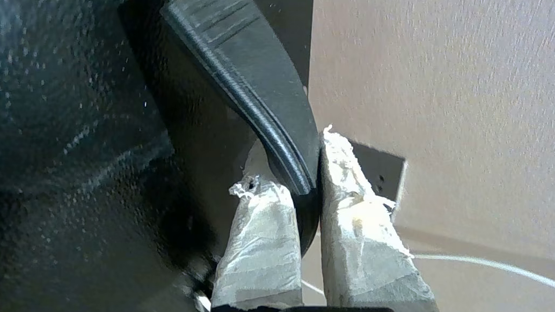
camera range to point <320, 105> ... 40 cm.
distance from camera to point <457, 72> ... 31 cm.
point <452, 178> depth ... 37 cm.
point <473, 172> z distance from camera ... 36 cm.
point <388, 162> camera distance ... 40 cm.
point <512, 184> distance from lens ... 34 cm.
